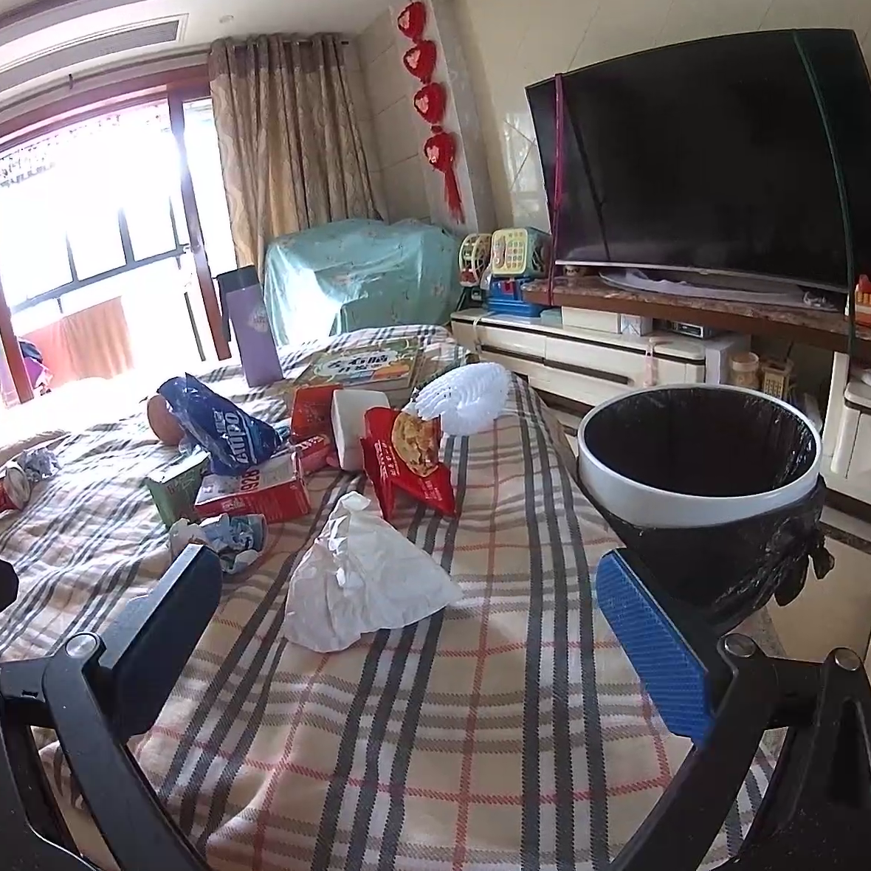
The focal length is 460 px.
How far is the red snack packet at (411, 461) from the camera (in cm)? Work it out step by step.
True span ≈ 5.4 cm
Endpoints: (364, 466), (438, 459)
Span in pixels = sqrt((438 - 364)^2 + (466 - 459)^2) = 74 px
Depth = focal length * true span / span in pixels = 460 * 5.4 / 74 = 33.6 cm
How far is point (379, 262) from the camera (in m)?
1.993
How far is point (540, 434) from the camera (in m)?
0.377
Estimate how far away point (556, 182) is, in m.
1.282
